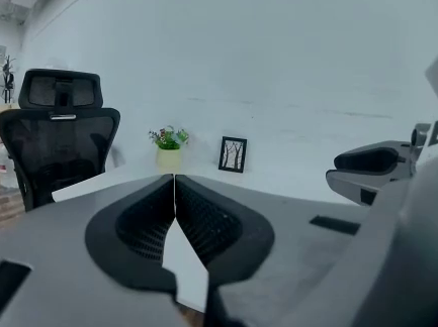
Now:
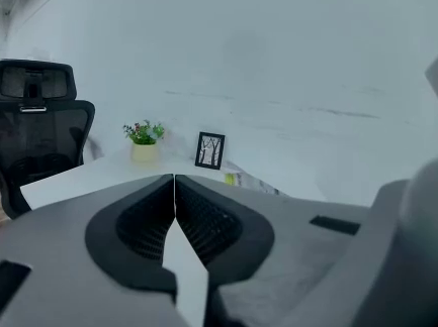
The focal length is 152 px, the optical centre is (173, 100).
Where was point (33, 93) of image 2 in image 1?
[64, 101]
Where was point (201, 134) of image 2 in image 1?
[224, 139]
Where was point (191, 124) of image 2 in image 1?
[213, 129]
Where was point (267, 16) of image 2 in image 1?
[283, 23]
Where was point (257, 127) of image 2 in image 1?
[277, 131]
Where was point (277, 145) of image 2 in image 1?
[297, 148]
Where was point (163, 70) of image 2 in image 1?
[184, 77]
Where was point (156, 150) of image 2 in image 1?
[180, 155]
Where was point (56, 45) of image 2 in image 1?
[73, 54]
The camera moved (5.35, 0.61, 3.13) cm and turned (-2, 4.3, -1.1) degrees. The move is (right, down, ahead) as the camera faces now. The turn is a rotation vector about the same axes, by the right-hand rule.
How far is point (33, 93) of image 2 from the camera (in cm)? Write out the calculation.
In image 1: (64, 101)
Lens distortion: too large to triangulate
Estimated depth: about 42.6 cm
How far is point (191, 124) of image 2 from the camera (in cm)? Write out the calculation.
In image 1: (213, 129)
Lens distortion: small
Corrected for the turn = (213, 129) rotated by (2, -4.3, 1.1) degrees = (200, 124)
Parallax in x = 200 - 191 = 9 px, too small to triangulate
Estimated depth: about 71.1 cm
